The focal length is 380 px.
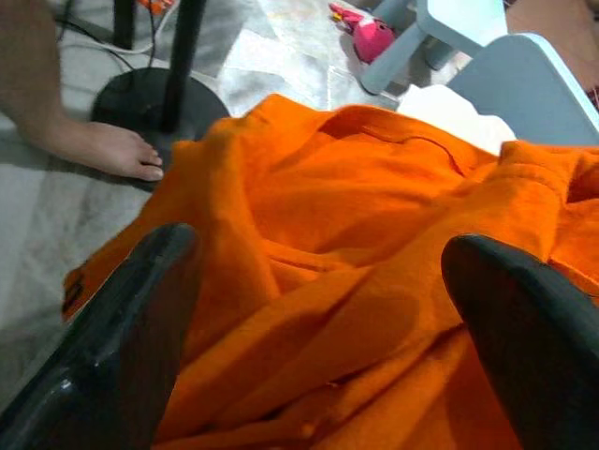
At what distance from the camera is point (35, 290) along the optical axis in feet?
2.165

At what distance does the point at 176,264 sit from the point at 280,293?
0.197ft

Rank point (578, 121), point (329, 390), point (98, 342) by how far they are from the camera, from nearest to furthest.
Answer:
point (98, 342) < point (329, 390) < point (578, 121)

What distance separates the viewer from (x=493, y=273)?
0.081 metres

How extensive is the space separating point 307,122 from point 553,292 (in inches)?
7.36

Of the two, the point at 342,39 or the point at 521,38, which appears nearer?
the point at 521,38

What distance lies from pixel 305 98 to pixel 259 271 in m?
0.990

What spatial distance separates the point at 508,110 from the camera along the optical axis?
385mm

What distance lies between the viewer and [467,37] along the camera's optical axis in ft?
3.194

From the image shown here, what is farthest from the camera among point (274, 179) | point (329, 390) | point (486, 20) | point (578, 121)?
point (486, 20)

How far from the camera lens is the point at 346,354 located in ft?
0.356

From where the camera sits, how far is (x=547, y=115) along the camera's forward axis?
1.191ft

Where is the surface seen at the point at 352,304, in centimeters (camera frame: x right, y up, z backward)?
(1.5, -2.4, -11.3)

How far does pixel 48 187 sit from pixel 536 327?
826 mm

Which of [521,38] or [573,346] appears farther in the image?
[521,38]

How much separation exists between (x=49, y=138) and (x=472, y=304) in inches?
29.76

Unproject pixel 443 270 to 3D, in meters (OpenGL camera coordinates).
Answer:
(0.037, -0.012, -0.100)

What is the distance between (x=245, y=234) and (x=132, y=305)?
3.43 inches

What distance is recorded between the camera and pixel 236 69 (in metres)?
0.988

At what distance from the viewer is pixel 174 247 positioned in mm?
83

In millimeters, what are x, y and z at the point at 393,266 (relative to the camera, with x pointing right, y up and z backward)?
(28, -13, -117)

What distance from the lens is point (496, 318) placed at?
0.080 meters

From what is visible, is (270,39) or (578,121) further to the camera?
(270,39)
